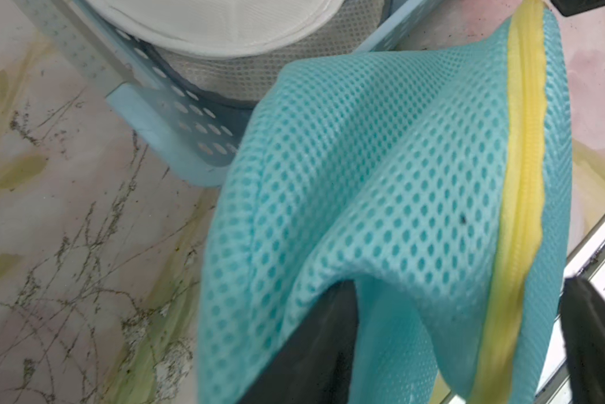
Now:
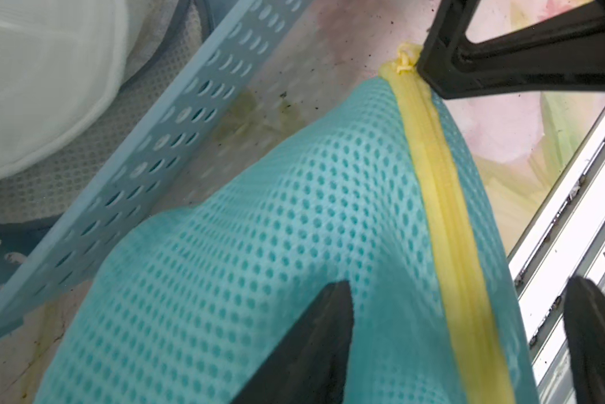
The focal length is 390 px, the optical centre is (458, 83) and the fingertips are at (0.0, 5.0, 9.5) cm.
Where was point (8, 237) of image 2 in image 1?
[225, 110]
